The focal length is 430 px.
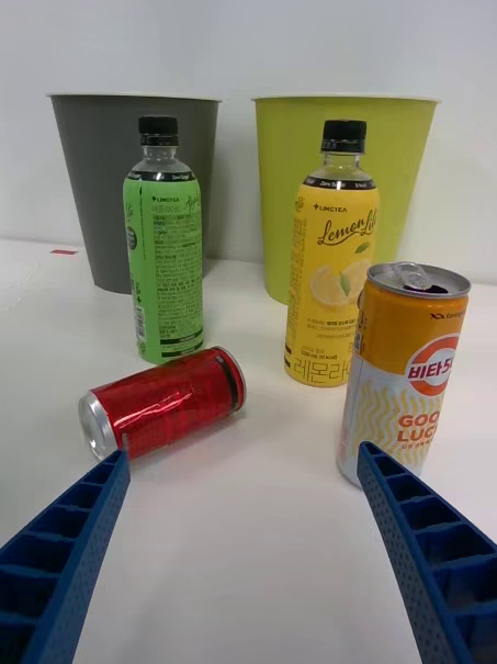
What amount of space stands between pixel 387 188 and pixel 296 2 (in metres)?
0.270

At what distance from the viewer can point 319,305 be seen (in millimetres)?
334

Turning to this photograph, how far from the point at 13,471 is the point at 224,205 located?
489 millimetres

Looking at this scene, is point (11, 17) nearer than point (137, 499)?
No

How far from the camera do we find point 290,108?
41.8 cm

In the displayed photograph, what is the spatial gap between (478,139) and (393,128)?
20.5 cm

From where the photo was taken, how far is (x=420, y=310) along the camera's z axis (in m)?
0.206

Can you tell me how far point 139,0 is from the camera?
21.55 inches

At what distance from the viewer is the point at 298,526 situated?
243 mm

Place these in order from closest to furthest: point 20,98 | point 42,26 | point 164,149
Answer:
point 164,149 → point 42,26 → point 20,98

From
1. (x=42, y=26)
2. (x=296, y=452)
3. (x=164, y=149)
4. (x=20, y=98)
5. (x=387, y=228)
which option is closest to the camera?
(x=296, y=452)

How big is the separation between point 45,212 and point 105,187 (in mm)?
317

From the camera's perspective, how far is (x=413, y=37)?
1.675ft

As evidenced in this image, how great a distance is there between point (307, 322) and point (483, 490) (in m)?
0.166

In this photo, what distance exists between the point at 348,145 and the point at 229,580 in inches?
10.94

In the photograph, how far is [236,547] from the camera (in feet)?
0.753

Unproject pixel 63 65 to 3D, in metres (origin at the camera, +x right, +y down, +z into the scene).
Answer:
(-0.263, -0.379, 0.603)

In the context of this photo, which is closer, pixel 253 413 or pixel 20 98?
pixel 253 413

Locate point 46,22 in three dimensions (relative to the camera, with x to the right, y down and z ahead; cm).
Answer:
(-27.6, -42.3, 58.2)

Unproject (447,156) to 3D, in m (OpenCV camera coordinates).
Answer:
(0.260, -0.230, 0.562)

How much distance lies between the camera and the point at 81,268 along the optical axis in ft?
2.094

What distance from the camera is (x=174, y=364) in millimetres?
295

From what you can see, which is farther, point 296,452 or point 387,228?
point 387,228
